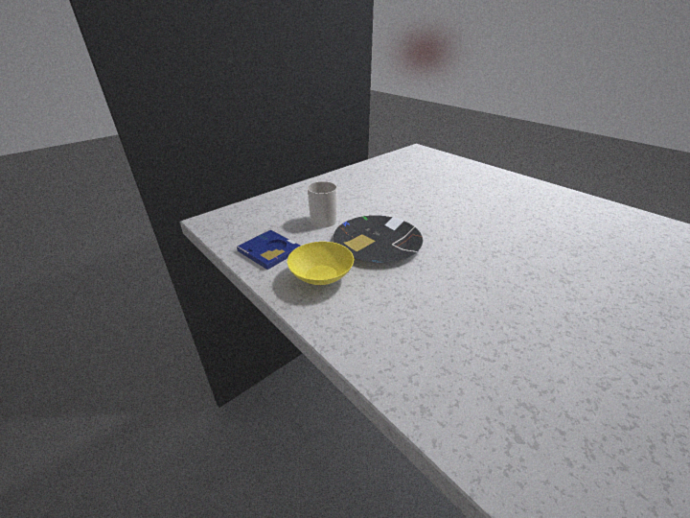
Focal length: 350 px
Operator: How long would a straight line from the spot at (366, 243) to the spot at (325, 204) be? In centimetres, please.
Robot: Approx. 10.1 cm.
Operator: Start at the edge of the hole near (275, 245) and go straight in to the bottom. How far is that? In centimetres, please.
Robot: Approx. 0.5 cm.
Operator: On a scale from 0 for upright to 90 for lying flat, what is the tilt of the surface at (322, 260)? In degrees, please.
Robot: Approx. 51 deg.
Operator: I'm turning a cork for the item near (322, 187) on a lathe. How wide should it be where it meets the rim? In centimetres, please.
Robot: Approx. 5.0 cm.
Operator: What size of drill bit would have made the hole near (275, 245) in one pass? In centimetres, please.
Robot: Approx. 3.6 cm.
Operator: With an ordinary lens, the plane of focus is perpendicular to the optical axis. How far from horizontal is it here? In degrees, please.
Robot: Approx. 55 deg.
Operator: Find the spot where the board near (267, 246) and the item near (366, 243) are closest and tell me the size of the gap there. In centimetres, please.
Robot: Approx. 5.5 cm.
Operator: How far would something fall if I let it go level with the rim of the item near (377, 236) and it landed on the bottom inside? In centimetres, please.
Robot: Approx. 0.8 cm.
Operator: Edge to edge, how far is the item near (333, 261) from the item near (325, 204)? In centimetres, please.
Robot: Approx. 9.6 cm.
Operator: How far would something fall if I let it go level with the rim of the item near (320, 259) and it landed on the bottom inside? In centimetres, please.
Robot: Approx. 2.8 cm.
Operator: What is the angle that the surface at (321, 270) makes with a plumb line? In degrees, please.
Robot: Approx. 90 deg.
